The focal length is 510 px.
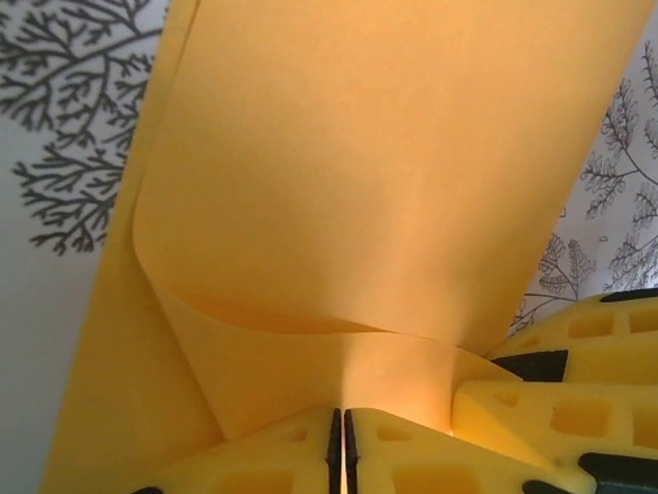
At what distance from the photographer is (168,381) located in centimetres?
7.2

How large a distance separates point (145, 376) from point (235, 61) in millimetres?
43

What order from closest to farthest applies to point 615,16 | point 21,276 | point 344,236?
point 21,276
point 344,236
point 615,16

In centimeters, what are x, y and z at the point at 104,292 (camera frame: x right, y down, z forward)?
(-2.7, 0.6, 6.2)

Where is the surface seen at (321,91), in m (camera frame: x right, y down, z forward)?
(-0.001, -0.022, 0.071)

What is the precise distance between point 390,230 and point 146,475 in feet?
0.178

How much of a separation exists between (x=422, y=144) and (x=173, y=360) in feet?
0.172

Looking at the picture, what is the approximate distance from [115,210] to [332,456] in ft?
0.145

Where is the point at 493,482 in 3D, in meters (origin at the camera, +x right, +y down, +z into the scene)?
(0.021, 0.029, 0.063)

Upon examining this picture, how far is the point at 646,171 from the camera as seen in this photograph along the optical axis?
5.55 inches

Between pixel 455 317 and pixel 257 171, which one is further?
pixel 455 317

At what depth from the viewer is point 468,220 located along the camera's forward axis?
0.330 ft

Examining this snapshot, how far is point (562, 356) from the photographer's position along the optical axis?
0.112m

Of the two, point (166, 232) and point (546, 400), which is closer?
point (166, 232)

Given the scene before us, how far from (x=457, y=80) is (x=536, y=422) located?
6.4 centimetres

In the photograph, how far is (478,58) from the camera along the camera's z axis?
0.087m

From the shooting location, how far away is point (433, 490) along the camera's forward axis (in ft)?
0.232

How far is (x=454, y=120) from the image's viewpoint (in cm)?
8.9

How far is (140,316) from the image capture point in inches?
2.60

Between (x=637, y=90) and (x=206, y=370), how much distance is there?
120 millimetres

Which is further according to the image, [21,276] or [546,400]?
[546,400]

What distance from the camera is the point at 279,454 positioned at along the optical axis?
0.234 ft

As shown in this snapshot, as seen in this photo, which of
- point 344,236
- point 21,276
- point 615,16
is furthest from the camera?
point 615,16
